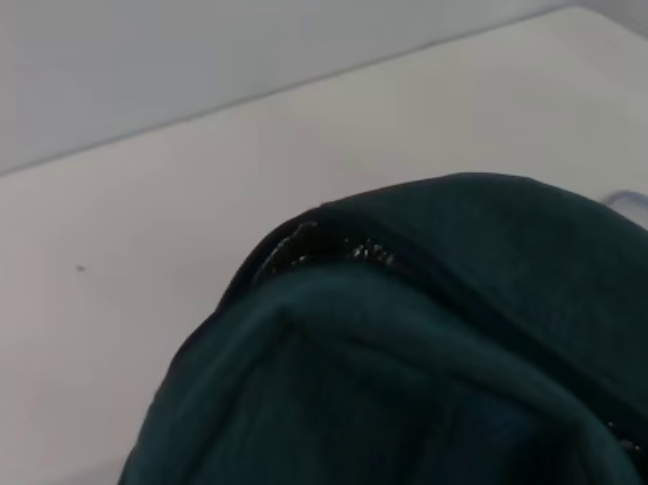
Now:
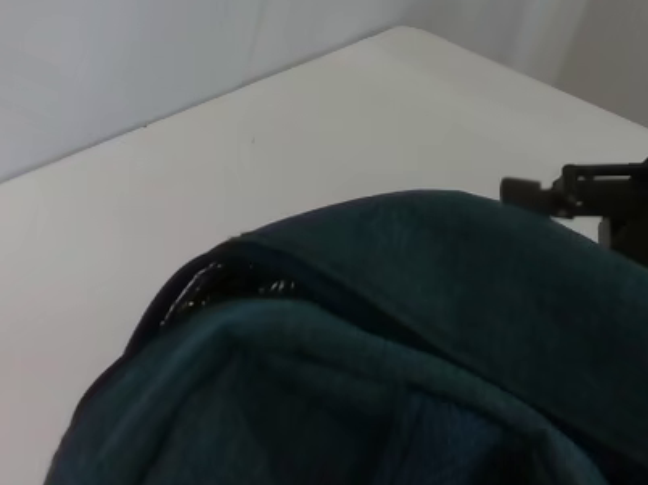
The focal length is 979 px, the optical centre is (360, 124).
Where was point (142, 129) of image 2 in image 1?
[333, 78]
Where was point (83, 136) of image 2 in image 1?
[284, 78]
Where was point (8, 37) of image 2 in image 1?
out of view
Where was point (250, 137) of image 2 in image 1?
[426, 95]
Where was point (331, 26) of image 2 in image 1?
[508, 0]
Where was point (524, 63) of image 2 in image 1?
out of view
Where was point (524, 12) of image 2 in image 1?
out of view
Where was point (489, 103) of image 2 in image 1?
out of view
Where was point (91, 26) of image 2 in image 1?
out of view
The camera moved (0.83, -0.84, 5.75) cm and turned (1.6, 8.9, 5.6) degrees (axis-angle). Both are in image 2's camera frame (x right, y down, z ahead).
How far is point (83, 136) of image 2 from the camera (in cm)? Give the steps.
In image 1: (284, 78)
Lens distortion: small
Corrected for the turn = (284, 78) rotated by (-1.6, -8.9, -5.6) degrees = (125, 120)
Disparity in x = 125 - 83 = 42 px
Pixels from centre = 125 - 360 = -235 px
Depth = (focal length * move right - pixels from centre * move ahead) / disparity = (979 * 0.83 - (-235) * 5.75) / 42 = (812.57 - (-1351.25)) / 42 = 2163.82 / 42 = 51.5 cm
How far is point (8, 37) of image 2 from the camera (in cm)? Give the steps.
In image 1: out of view, so can't triangulate
Depth by eye ~ 43.5 cm
